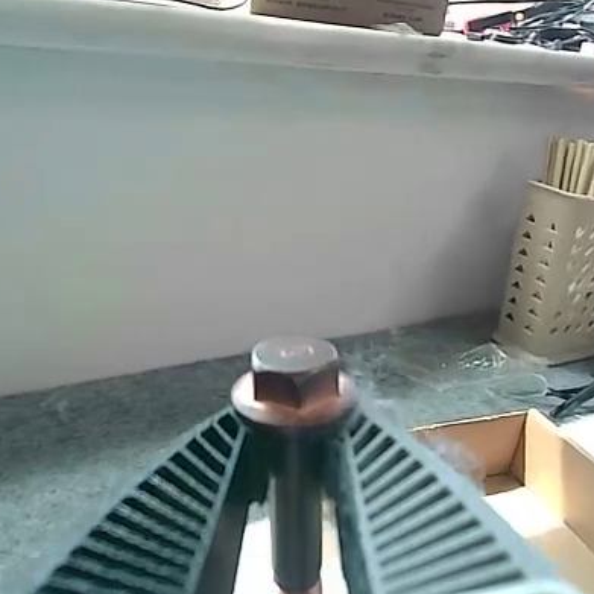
### which is wider irl, the perforated beige holder near (x=587, y=252) or the bolt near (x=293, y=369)?
The perforated beige holder

### Look at the bolt: is the perforated beige holder near (x=587, y=252) to its left or its right in the photo?
Right

### Is the perforated beige holder near (x=587, y=252) down or up from the bolt as it appears in the image?
Up

### Okay, so there's the perforated beige holder near (x=587, y=252). Is the bolt farther from the camera than that, or closer?
Closer

